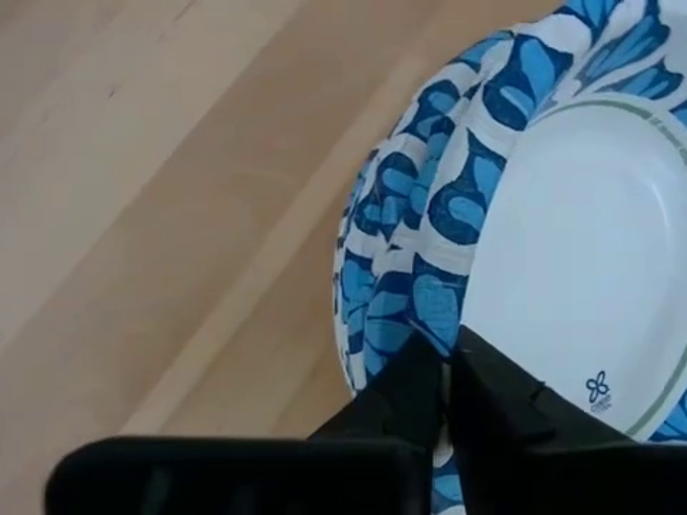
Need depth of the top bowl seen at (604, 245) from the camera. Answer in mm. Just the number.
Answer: 153
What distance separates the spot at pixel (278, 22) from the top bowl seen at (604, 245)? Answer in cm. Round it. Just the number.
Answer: 16
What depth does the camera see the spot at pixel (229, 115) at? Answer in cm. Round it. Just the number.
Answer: 19
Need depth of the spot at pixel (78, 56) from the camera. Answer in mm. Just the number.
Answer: 178
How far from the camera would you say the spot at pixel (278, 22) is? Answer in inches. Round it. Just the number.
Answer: 8
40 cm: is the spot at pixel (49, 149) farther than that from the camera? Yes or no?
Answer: no
